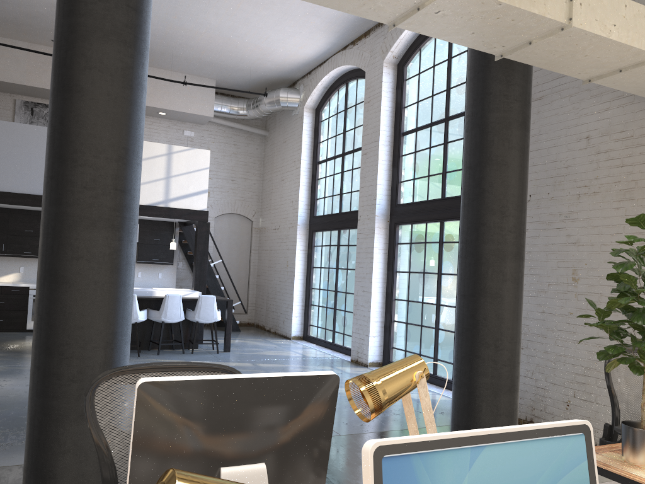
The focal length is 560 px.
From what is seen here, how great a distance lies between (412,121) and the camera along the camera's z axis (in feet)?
27.7

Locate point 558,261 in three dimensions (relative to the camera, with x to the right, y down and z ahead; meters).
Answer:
(2.31, 0.10, 5.46)

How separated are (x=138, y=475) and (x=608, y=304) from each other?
74.1 inches

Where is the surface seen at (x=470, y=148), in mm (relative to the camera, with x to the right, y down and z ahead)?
(1213, -835, 4565)

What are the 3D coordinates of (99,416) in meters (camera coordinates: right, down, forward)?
(-0.78, 0.58, 1.95)

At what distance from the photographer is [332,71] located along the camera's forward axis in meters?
10.3

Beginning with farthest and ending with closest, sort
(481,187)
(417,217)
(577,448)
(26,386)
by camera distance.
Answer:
(417,217)
(26,386)
(481,187)
(577,448)

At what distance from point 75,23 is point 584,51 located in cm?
317

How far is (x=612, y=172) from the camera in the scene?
499 centimetres

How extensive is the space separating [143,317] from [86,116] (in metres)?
5.89

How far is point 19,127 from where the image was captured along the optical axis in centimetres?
879

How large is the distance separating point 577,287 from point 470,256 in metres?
1.44

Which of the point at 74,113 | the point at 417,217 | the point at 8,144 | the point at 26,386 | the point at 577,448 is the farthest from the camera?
the point at 8,144

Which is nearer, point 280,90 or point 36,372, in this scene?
point 36,372

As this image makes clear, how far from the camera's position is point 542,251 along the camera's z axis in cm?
564

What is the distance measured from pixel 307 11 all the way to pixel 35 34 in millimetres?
5186

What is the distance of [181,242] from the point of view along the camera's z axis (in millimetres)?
12506

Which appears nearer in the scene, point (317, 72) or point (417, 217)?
point (417, 217)

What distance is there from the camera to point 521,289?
4.47 m

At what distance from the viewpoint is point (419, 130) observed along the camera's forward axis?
8.25 meters

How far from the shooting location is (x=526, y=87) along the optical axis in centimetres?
448

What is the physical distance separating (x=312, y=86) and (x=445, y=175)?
4503 millimetres

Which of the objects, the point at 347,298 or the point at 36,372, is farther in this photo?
the point at 347,298
